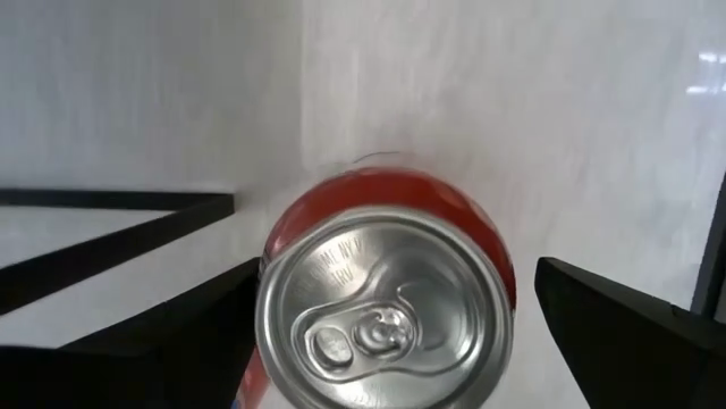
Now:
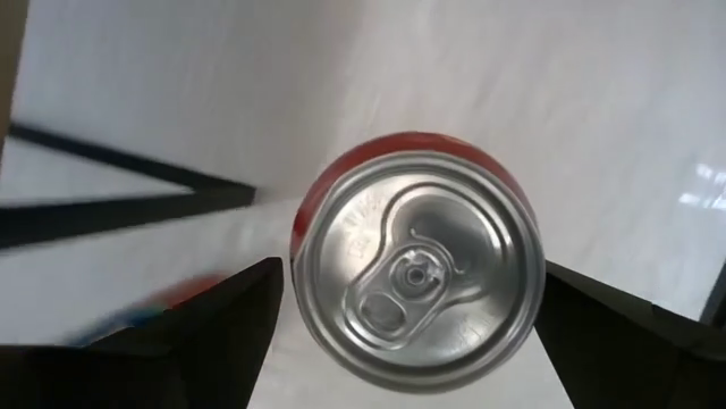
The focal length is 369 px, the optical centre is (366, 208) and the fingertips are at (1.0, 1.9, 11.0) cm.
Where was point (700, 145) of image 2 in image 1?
[693, 32]
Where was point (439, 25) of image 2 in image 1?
out of view
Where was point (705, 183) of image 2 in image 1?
[711, 67]
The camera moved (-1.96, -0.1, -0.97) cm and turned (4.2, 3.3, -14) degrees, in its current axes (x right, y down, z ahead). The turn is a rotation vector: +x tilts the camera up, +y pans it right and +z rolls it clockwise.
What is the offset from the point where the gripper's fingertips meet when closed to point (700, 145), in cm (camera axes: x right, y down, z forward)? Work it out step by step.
Match in image 1: (693, 32)
Lens distortion: small
Without the rotation = (693, 32) rotated by (-4.2, -3.3, 14) degrees = (677, 146)
Disparity in x = 677 - 700 = -23 px
Pixels from centre = 677 - 366 = 311 px
Depth = (focal length * move right - pixels from centre * move ahead) / disparity = (369 * (-1.96) - 311 * (-0.97)) / (-23) = (-723.24 - (-301.67)) / (-23) = -421.57 / (-23) = 18.3 cm
Right of the camera ~ 16.8 cm
Down from the camera ~ -3.1 cm
From the fingertips = (right, down, depth) - fingertips = (16.8, -3.1, 18.3) - (1.0, 1.9, 11.0) = (15.8, -5.0, 7.3) cm
Is that point where the fingertips would close? no
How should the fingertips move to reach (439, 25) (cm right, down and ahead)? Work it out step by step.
Match in image 1: out of view, so can't triangulate
Depth by eye ~ 19.1 cm
Right of the camera = (x - centre x) * depth / focal length = (439 - 366) * 19.1 / 369 = 3.8 cm
Down from the camera = (y - centre y) * depth / focal length = (25 - 208) * 19.1 / 369 = -9.5 cm
From the fingertips = (right, down, depth) - fingertips = (3.8, -9.5, 19.1) - (1.0, 1.9, 11.0) = (2.8, -11.4, 8.1) cm
Is that point where the fingertips would close? no
